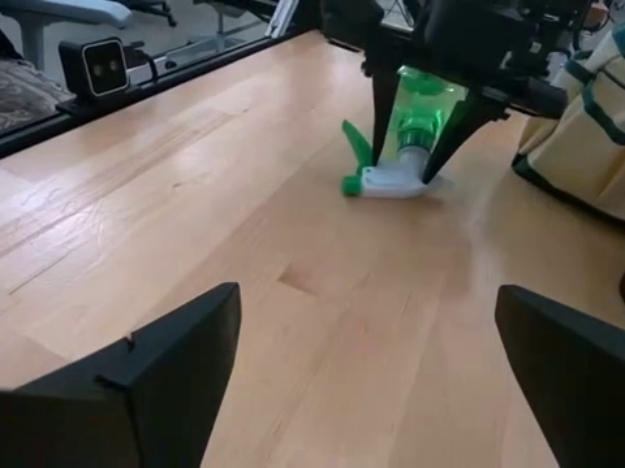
Give me the range from the camera to the spot at pixel (379, 298). -> Roughly 9.9 inches.
i need the depth for the spot at pixel (113, 332) -> Maybe 8.4 inches.
What's the camera depth reading for the spot at pixel (150, 434)? -> The camera is 2.6 inches from the spot at pixel (150, 434).
I need to know which of the spot at pixel (559, 122) and the spot at pixel (291, 362) is farther from the camera. -> The more distant is the spot at pixel (559, 122).
How much distance separates the camera from the spot at pixel (505, 393)? -> 8.3 inches from the camera.
What's the range from the camera to the spot at pixel (38, 126)? -> Approximately 13.6 inches.
